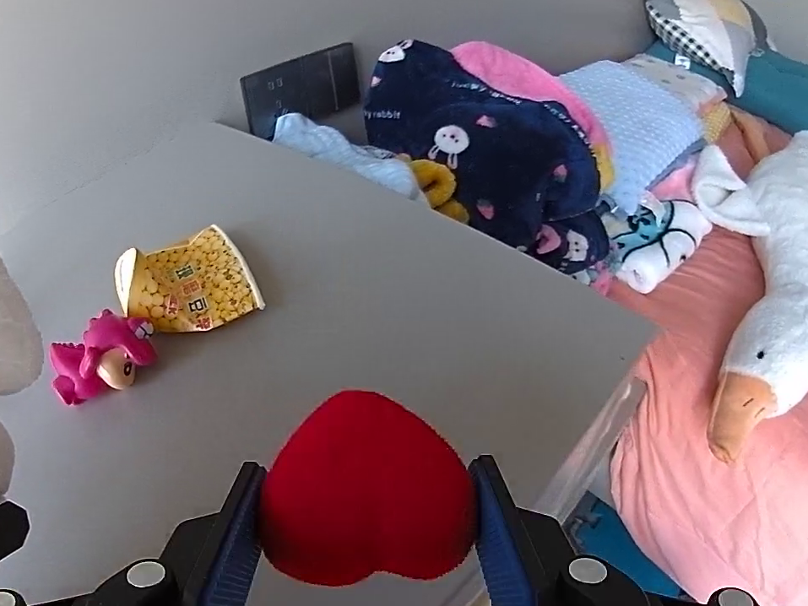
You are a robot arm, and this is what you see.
If a plate must go to the right of both the pink toy dinosaur and the red heart-shaped plush @ (366, 491) in the image, which one must it go beside, the red heart-shaped plush @ (366, 491) or the pink toy dinosaur? The red heart-shaped plush
If the arm is centered on the white goose plush @ (797, 205) and needs to be centered on the pink toy dinosaur, does it move right or left in the camera view? Left
Suppose someone insists the red heart-shaped plush @ (366, 491) is not farther from the camera than the white goose plush @ (797, 205). Are they wrong or right? Right
Which vertical rule-of-thirds line is the white goose plush @ (797, 205) nearer to: left or right? Right
